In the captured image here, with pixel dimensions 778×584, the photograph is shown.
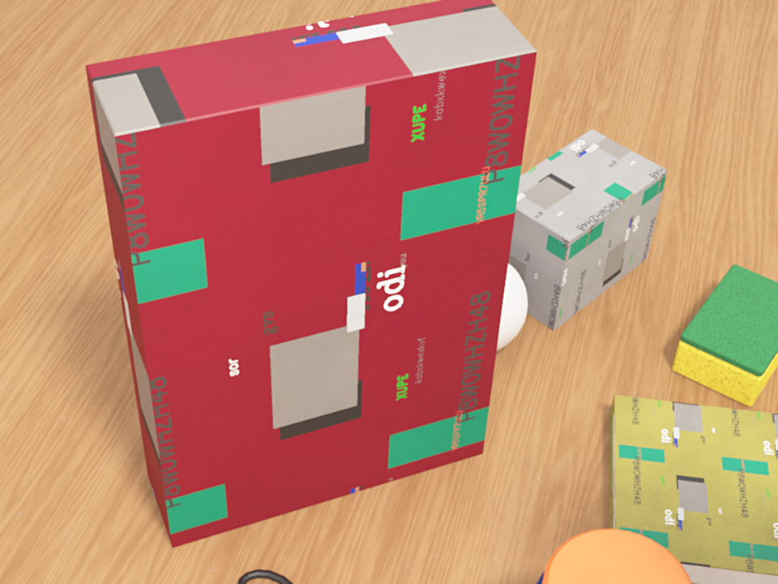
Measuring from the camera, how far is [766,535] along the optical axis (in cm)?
69.9

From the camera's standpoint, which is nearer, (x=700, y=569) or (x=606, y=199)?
(x=700, y=569)

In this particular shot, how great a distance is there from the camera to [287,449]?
684mm

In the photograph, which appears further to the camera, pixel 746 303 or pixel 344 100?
pixel 746 303

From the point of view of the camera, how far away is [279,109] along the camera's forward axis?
53.2cm

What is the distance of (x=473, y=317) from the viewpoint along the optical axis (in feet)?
2.204

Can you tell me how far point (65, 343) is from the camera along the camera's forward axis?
0.816 meters

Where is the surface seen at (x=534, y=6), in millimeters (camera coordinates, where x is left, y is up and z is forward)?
(-133, 262, 1149)

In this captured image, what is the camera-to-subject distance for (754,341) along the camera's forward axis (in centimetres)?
79.1

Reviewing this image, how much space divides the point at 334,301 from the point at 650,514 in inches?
9.00

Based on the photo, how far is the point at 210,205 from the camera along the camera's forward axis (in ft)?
1.809

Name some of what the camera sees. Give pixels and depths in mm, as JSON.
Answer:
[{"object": "box", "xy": [583, 224], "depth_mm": 797}]

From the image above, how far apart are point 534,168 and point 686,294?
0.143 m

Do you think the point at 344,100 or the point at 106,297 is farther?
the point at 106,297

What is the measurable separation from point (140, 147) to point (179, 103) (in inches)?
1.01

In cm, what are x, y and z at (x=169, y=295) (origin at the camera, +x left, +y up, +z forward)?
(10.1, -0.2, 57.7)

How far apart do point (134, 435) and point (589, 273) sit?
31.3 cm

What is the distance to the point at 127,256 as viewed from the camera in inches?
22.32
